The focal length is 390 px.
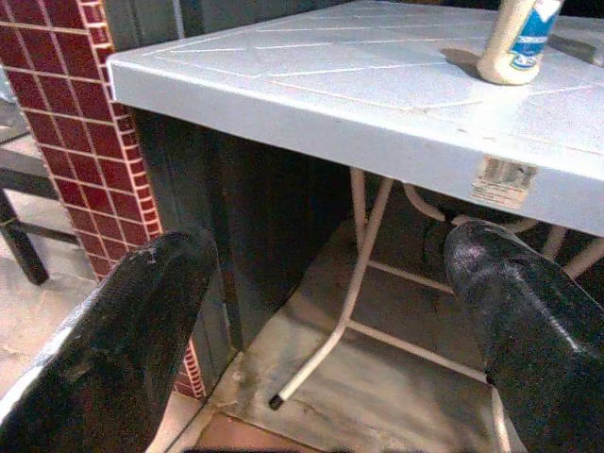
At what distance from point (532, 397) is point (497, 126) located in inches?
10.07

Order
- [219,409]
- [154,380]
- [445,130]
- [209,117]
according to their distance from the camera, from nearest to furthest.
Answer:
[154,380]
[445,130]
[209,117]
[219,409]

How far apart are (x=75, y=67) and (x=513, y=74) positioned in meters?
0.440

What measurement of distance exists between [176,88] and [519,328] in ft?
1.149

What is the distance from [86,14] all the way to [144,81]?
91mm

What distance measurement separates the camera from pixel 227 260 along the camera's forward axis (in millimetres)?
736

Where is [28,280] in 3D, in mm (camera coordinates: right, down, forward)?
(-783, 159, 1086)

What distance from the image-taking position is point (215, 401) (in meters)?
0.848

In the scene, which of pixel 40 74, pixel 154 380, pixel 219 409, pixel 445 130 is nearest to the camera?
pixel 154 380

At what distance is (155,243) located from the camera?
8.2 centimetres

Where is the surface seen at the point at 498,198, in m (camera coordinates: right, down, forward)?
(0.131, -0.018, 0.260)

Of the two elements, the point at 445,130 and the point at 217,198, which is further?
the point at 217,198

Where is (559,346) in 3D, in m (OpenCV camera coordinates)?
(0.041, 0.020, 0.061)

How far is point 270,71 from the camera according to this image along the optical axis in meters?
0.369

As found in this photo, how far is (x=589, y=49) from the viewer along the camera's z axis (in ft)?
1.668

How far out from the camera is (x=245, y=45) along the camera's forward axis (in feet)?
1.464

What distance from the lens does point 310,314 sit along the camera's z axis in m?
1.021

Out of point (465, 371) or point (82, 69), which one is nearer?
point (82, 69)

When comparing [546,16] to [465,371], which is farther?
[465,371]

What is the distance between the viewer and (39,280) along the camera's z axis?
1.067 metres

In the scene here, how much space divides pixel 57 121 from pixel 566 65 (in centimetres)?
60.0

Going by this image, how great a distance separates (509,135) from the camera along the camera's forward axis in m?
0.268

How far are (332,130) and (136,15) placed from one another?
0.922 feet
